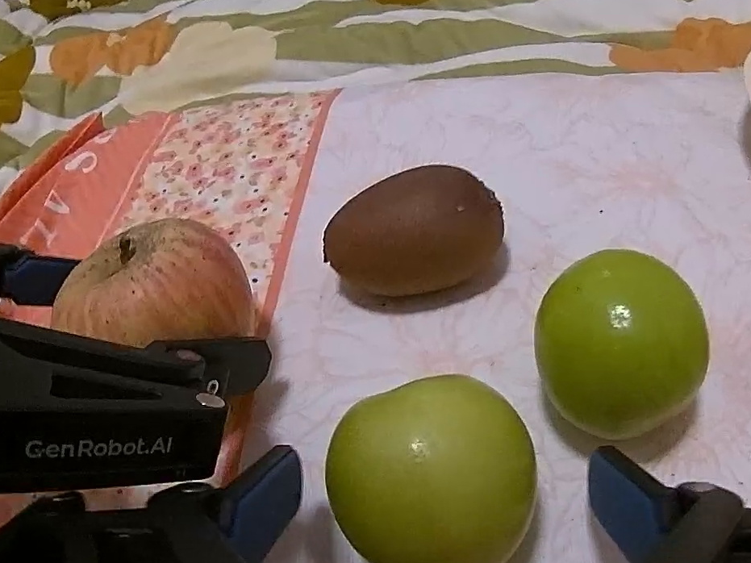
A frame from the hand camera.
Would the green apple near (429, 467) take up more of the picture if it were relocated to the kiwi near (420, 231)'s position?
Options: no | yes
no
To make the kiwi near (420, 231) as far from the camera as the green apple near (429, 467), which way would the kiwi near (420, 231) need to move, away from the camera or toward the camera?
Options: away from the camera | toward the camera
toward the camera
